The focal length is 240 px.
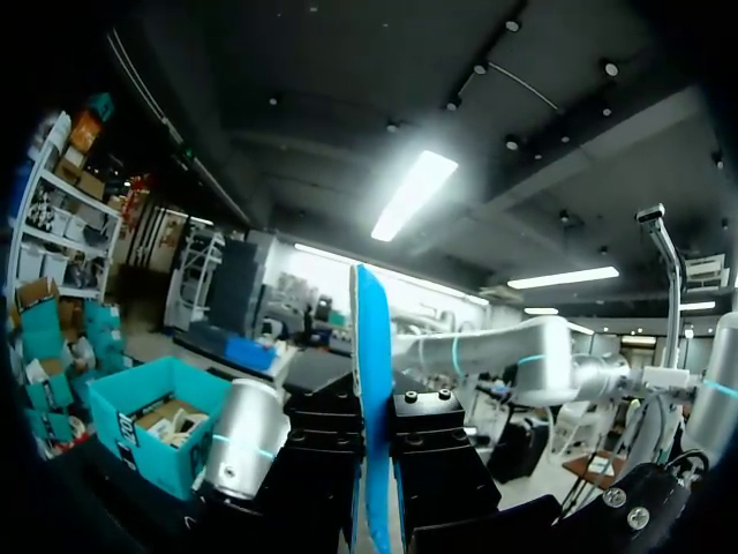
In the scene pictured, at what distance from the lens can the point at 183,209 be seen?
10.767 feet

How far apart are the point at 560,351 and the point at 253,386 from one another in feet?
1.827

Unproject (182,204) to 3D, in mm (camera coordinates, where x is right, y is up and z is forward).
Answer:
(-3542, 1447, 3247)

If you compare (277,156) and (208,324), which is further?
(277,156)

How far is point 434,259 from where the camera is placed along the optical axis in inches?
187.13

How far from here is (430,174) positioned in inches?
68.86

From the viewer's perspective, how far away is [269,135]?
8.007 feet

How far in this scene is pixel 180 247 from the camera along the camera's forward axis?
125.48 inches

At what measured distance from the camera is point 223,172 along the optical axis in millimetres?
2914

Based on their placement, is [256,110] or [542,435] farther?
[256,110]

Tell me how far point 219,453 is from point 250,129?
336.4cm

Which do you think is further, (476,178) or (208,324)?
(476,178)

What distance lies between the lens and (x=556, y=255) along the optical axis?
3037 millimetres

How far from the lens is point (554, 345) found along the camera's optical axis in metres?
0.366

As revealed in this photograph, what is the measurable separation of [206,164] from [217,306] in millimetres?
2474

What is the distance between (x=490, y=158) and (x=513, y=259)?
90.48 inches

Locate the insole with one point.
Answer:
[371, 347]

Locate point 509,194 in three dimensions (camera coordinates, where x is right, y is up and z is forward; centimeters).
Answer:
(132.6, 89.2, 206.4)
